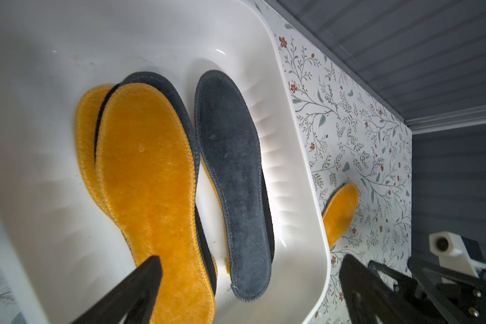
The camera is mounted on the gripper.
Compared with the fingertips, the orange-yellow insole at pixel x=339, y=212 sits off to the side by 181 millimetres to the right.
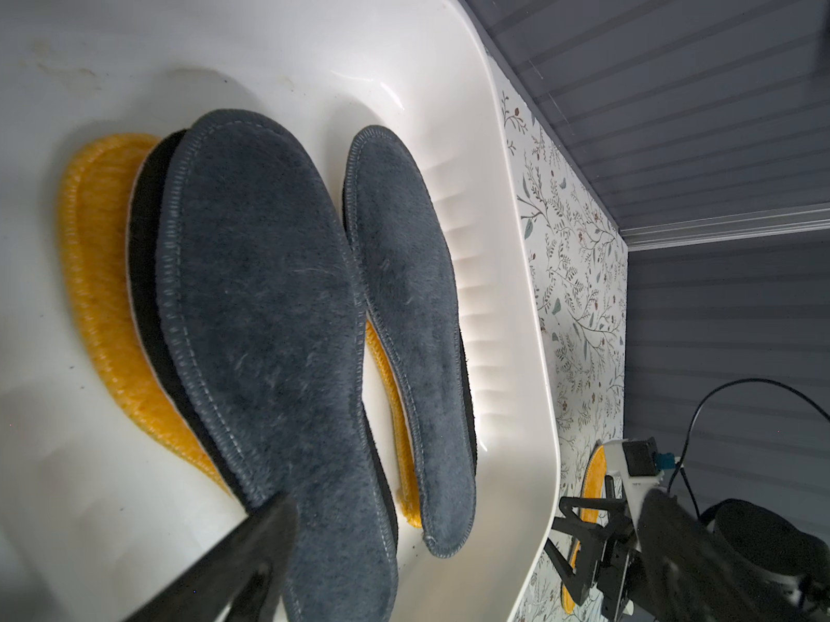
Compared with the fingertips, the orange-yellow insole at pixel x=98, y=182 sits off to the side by 131 millimetres to the left.
